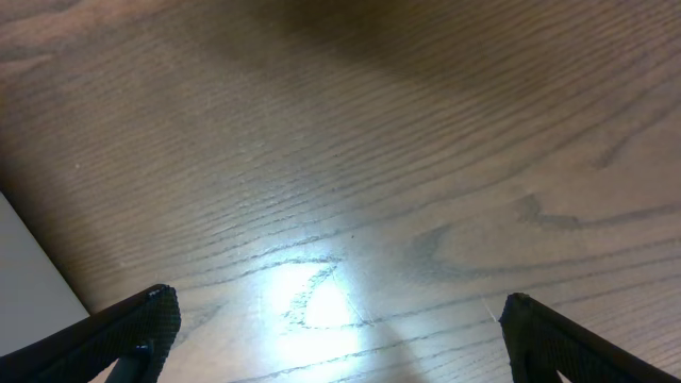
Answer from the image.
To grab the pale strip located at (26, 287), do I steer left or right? left
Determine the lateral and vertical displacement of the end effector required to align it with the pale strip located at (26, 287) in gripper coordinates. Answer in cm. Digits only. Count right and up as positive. -18, -6
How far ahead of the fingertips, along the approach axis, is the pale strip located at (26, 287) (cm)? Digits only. 8
